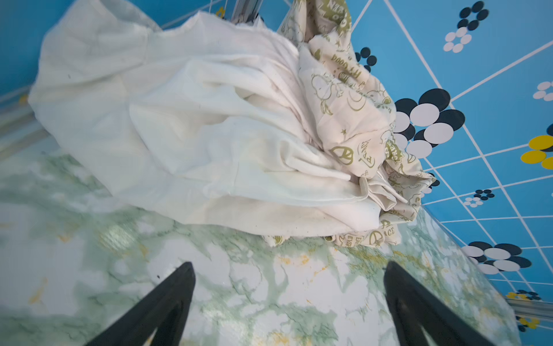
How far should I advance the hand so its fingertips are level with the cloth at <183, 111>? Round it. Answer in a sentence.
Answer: For the fingertips to be even with the cloth at <183, 111>, the arm must advance 14 centimetres.
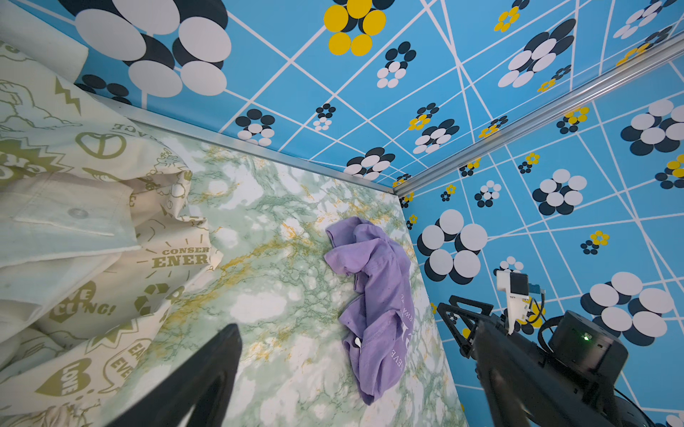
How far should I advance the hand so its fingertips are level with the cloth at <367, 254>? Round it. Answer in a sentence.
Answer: For the fingertips to be even with the cloth at <367, 254>, the arm must advance 34 centimetres.
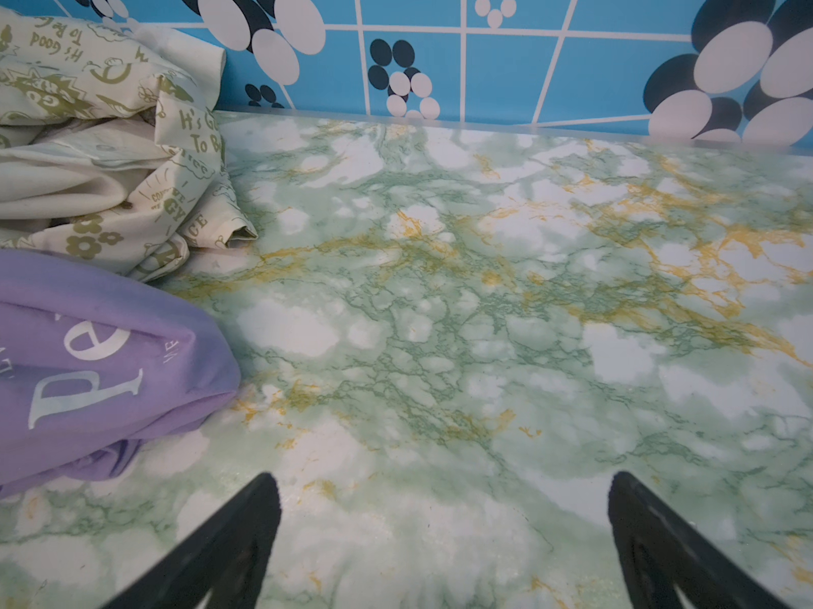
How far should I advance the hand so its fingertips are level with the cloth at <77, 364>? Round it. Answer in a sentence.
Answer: For the fingertips to be even with the cloth at <77, 364>, the arm must advance 11 centimetres.
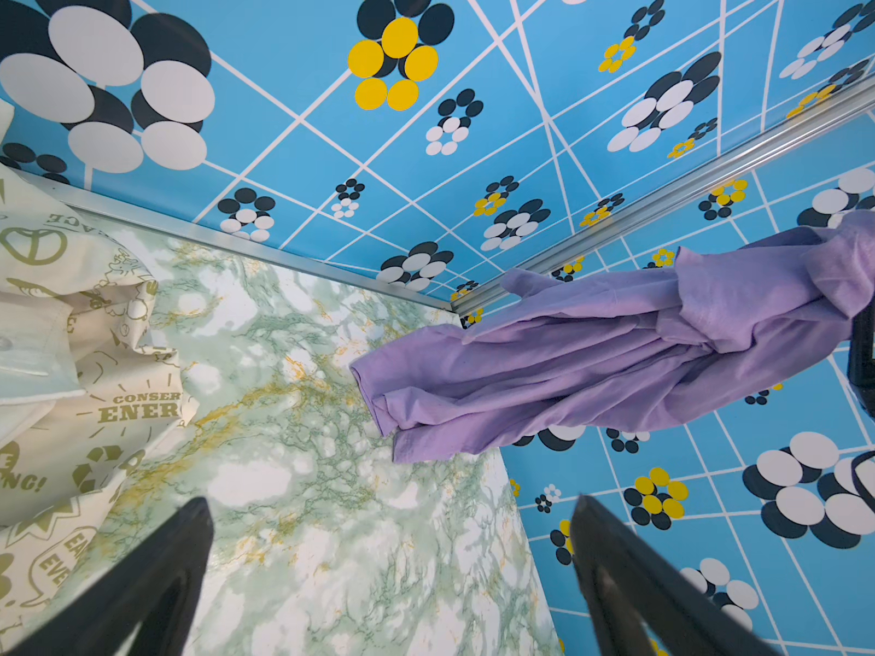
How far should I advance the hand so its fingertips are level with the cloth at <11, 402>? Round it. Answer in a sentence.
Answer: For the fingertips to be even with the cloth at <11, 402>, the arm must advance 10 centimetres.
